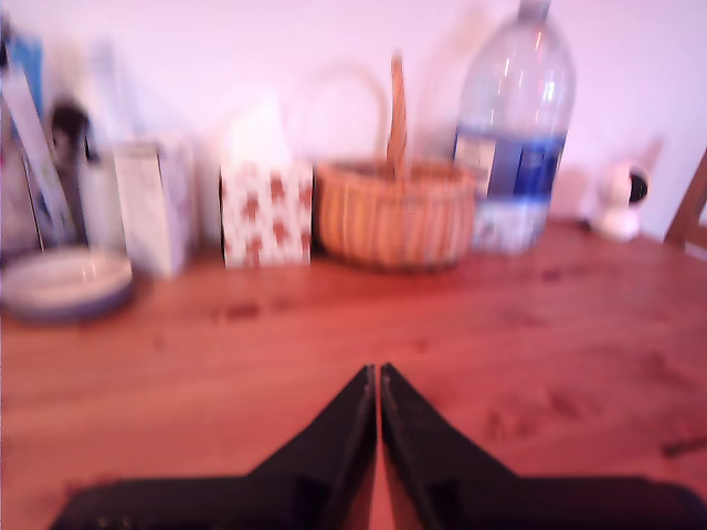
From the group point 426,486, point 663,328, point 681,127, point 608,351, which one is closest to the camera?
point 426,486

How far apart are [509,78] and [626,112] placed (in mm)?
352

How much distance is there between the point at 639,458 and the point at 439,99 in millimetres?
547

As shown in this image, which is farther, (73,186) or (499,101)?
(499,101)

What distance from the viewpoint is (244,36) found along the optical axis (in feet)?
2.025

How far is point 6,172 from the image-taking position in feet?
1.735

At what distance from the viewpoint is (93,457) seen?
0.344 metres

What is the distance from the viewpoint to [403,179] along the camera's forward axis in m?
0.718

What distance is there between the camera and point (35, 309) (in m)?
0.475

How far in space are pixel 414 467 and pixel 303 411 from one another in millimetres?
330

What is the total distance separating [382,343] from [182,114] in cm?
38.9

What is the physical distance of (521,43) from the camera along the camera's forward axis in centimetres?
64.4

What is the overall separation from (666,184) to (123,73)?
963 millimetres

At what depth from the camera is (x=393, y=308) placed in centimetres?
56.5

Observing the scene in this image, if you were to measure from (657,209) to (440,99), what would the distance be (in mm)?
552

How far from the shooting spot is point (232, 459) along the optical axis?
0.350 metres

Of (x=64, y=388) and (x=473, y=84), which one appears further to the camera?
(x=473, y=84)

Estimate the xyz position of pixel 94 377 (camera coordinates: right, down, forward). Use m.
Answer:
(-0.224, 0.089, 0.423)

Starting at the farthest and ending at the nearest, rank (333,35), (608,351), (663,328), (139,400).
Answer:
(333,35) → (663,328) → (608,351) → (139,400)

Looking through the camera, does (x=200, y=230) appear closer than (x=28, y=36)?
No

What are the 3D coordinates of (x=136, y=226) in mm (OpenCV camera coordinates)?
(-253, -50, 564)

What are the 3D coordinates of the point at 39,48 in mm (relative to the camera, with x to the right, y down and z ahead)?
(-337, -234, 523)

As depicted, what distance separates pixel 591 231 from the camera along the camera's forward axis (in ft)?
2.833
